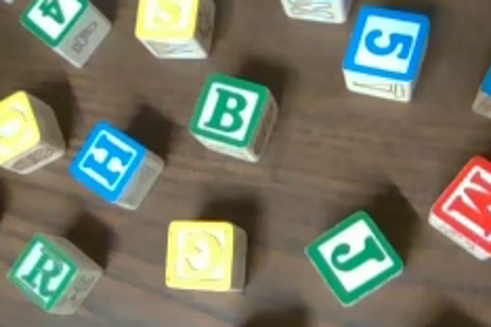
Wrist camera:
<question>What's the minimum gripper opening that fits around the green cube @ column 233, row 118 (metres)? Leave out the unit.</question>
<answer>0.036</answer>
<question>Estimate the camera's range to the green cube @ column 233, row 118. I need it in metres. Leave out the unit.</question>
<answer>0.308</answer>
